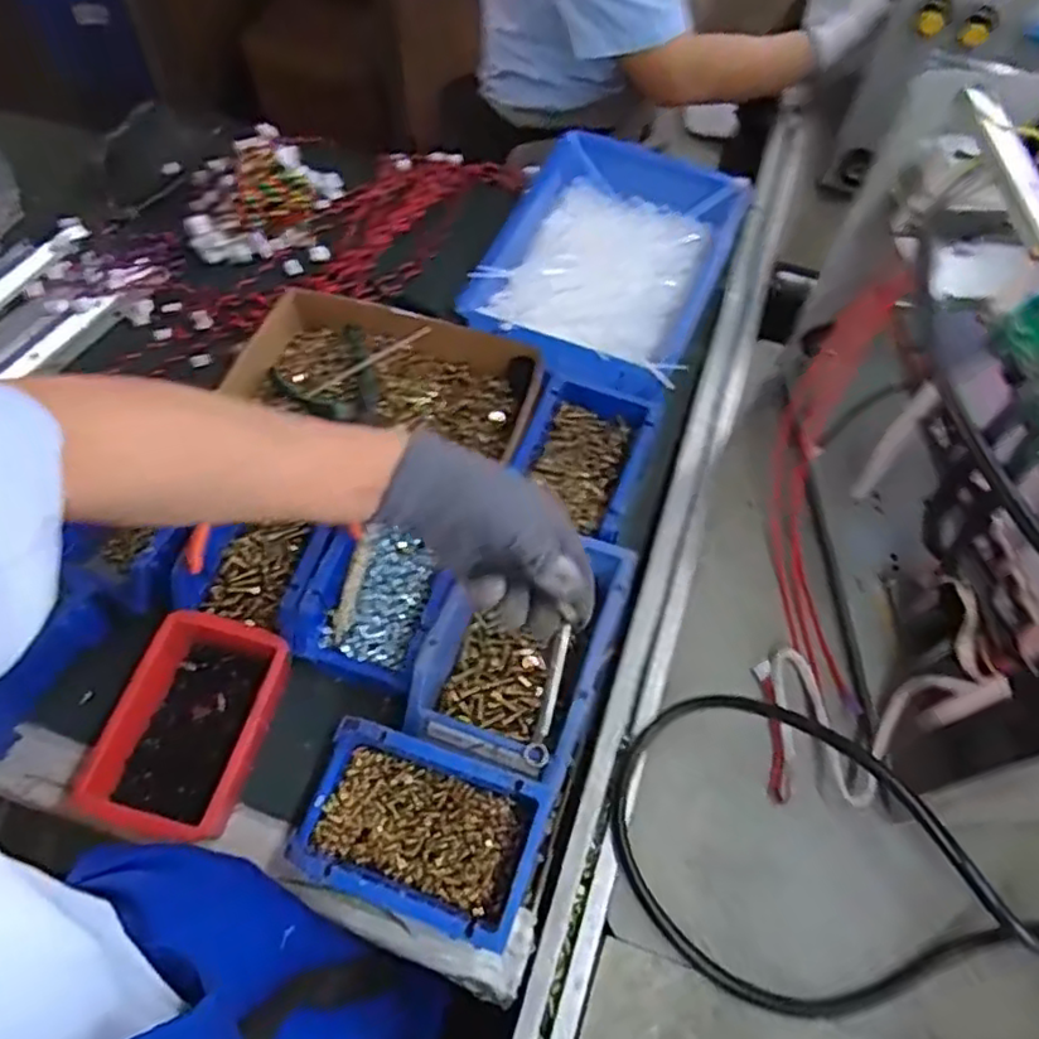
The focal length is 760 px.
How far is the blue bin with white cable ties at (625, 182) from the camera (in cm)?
76.9
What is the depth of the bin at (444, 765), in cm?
52.0
